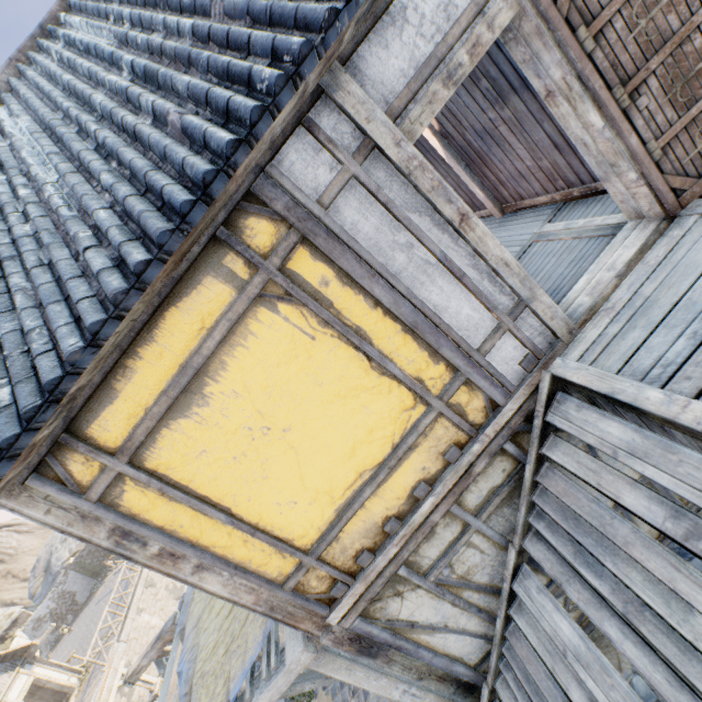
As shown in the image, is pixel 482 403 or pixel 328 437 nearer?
pixel 328 437

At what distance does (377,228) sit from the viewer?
2578 mm

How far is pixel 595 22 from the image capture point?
2.39 metres

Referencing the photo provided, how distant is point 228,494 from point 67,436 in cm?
119

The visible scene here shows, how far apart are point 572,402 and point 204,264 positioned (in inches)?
119

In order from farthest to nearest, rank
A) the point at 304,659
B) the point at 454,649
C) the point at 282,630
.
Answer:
the point at 282,630
the point at 454,649
the point at 304,659

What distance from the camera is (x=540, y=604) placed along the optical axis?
317 centimetres

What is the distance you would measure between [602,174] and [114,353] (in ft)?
13.8

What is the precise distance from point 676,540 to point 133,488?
11.9ft

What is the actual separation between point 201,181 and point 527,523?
381 centimetres

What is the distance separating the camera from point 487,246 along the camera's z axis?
8.96 feet

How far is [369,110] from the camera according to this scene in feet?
7.61

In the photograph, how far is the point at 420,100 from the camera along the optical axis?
2412 millimetres

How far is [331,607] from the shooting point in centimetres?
331

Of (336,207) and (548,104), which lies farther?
(548,104)

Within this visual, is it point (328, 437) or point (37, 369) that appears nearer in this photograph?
point (37, 369)

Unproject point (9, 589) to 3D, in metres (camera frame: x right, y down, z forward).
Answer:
(-44.14, 30.82, 45.34)

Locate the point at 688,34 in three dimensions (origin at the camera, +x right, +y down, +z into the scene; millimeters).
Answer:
(2354, -2208, 2449)

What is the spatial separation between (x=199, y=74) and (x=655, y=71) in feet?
10.4

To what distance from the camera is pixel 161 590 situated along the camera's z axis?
72.4 feet

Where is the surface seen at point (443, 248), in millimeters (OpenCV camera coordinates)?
(720, -797, 2727)

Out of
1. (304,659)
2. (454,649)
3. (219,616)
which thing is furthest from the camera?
(219,616)

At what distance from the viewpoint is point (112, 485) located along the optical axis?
2.59 meters
